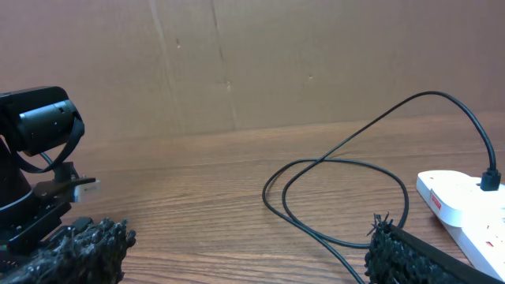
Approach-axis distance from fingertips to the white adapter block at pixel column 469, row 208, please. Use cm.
That'd be 13.4 centimetres.
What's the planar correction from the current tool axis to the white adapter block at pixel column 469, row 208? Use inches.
You'd move 8.6 inches to the right and 3.8 inches down.
